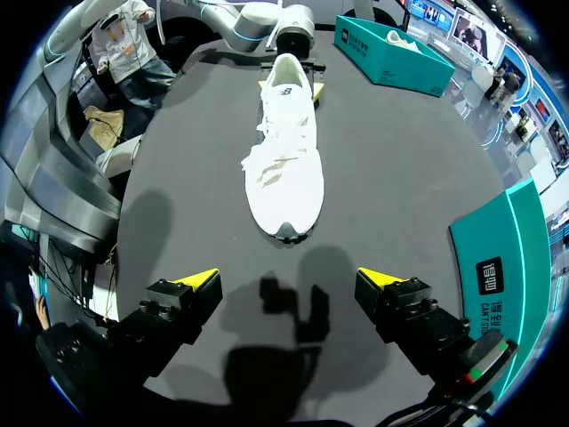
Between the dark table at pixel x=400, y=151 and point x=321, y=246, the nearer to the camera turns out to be point x=321, y=246.
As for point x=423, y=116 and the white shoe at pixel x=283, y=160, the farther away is point x=423, y=116.
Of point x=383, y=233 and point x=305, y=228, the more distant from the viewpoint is point x=383, y=233.
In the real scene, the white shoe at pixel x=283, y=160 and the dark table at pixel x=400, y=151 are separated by 24 centimetres, point to point.
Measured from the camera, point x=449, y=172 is 29 centimetres away.
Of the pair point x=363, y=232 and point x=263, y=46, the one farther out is point x=263, y=46.
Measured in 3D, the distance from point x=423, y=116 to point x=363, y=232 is 38 centimetres.
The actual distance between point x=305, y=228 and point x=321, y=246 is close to 5 centimetres.
